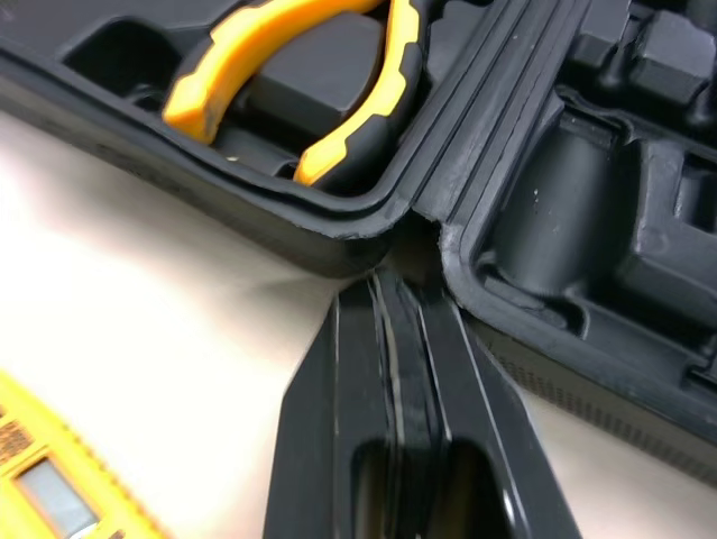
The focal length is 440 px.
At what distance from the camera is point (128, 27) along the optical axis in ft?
0.37

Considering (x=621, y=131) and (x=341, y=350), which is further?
(x=621, y=131)

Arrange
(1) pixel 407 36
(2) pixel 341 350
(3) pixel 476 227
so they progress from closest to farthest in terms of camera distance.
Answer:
(2) pixel 341 350
(3) pixel 476 227
(1) pixel 407 36

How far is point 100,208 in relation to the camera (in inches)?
4.75

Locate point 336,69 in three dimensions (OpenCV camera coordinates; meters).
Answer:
(-0.006, -0.052, 0.115)

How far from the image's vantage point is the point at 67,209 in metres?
0.12

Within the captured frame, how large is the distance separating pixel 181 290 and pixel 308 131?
0.05 meters

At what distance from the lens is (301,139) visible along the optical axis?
0.11m

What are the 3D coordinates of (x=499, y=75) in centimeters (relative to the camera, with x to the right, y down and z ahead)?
(3.7, -5.1, 11.6)

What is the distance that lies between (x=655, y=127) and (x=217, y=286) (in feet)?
0.45

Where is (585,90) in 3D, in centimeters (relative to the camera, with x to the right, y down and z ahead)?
(7.2, -5.7, 13.8)

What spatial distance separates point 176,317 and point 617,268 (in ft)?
0.35

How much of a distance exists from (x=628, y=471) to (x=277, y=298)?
0.293 ft

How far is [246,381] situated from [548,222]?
0.09 meters

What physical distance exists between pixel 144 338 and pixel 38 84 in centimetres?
6.2

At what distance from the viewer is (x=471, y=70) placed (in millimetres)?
114

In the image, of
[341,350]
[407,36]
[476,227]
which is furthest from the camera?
[407,36]

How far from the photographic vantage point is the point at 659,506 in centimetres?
9.4

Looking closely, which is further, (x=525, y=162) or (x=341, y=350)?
(x=525, y=162)

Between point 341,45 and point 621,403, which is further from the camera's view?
point 341,45

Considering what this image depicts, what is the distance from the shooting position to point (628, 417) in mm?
85

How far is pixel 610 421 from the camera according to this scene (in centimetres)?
9.1

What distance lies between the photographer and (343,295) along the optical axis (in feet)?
0.27
